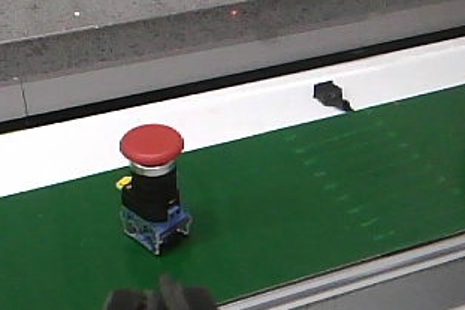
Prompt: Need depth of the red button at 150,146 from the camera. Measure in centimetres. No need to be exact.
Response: 43 centimetres from the camera.

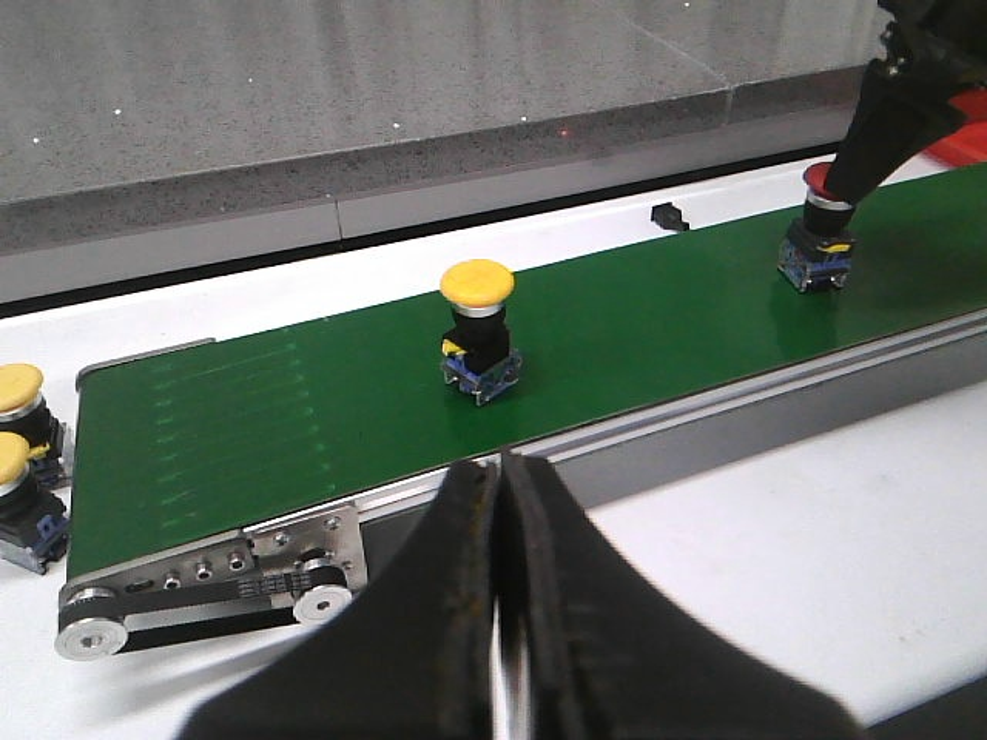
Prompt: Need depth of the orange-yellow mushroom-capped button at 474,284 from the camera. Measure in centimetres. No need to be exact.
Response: 38 centimetres from the camera.

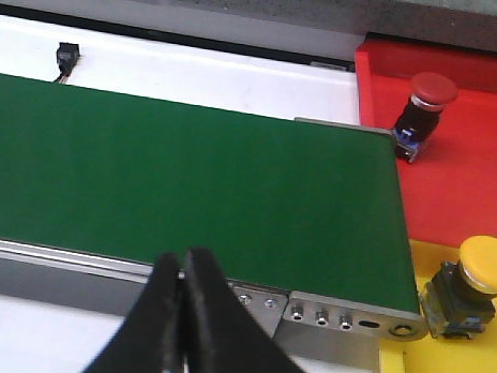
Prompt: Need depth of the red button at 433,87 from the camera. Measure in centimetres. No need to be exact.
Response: 44 centimetres from the camera.

